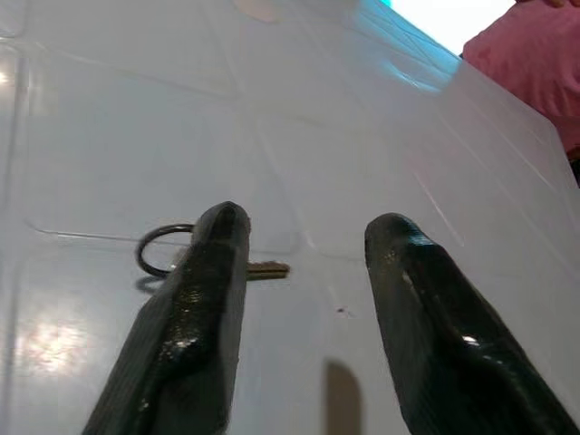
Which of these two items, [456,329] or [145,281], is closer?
[456,329]

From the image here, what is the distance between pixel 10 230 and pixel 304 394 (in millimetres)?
104

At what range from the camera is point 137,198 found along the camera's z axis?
13.8 centimetres

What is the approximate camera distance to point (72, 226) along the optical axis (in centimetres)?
12.0

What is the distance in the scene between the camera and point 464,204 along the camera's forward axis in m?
0.252

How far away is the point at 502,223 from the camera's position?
0.855ft

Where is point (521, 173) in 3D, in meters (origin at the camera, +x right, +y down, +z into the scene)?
(0.225, -0.042, 0.350)

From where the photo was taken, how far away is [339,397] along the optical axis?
12.1 centimetres

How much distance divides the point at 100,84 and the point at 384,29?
420mm

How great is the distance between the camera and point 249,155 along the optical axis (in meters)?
0.183

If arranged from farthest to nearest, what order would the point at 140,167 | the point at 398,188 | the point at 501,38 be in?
the point at 501,38
the point at 398,188
the point at 140,167

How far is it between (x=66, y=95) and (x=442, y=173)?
0.239 meters

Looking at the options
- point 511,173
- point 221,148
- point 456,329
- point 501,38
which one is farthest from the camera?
point 501,38

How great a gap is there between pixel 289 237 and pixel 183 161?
2.26 inches

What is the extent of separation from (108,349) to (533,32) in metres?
1.074

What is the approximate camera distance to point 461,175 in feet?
0.930

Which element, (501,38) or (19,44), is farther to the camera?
(501,38)

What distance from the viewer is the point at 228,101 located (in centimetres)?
20.7

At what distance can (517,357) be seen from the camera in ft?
0.191

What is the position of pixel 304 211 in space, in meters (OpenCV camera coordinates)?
(0.008, -0.002, 0.174)

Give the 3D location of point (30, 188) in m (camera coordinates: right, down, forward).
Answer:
(-0.087, -0.009, 0.123)

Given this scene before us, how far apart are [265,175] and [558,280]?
211 millimetres

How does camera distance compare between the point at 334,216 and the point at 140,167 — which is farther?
the point at 334,216
